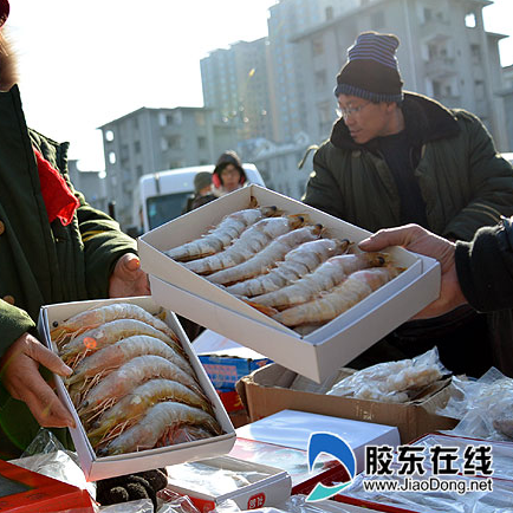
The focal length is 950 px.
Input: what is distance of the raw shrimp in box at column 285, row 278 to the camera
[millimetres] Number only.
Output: 1162
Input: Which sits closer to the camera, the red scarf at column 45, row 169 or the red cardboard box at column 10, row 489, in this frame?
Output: red cardboard box
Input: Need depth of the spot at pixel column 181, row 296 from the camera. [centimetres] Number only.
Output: 118.7
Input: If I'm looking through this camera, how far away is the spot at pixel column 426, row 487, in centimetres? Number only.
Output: 110.7
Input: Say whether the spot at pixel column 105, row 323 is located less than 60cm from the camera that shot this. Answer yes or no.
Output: No.
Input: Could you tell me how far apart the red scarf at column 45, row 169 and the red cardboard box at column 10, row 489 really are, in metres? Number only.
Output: 0.546
